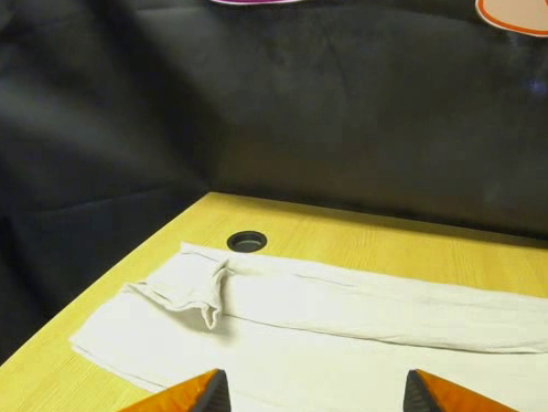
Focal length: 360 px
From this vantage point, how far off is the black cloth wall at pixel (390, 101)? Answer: 38.0 cm.
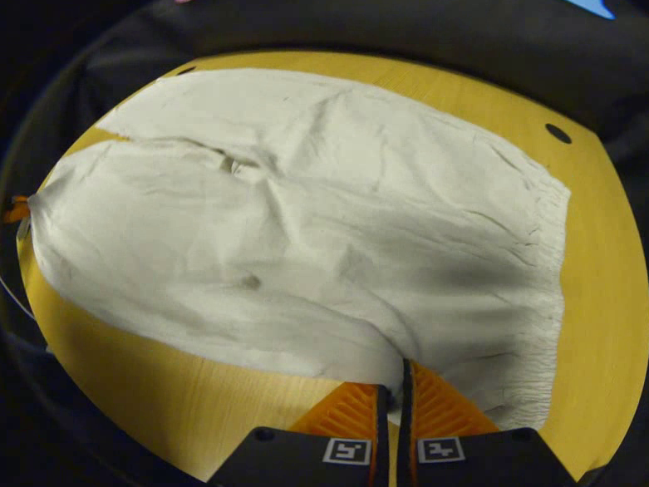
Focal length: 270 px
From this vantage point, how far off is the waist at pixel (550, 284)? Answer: 15.1 cm.
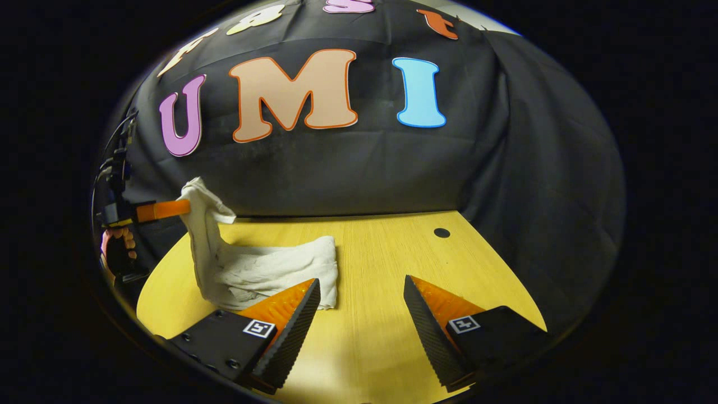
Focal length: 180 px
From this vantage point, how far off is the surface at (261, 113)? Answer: 37.6 cm.
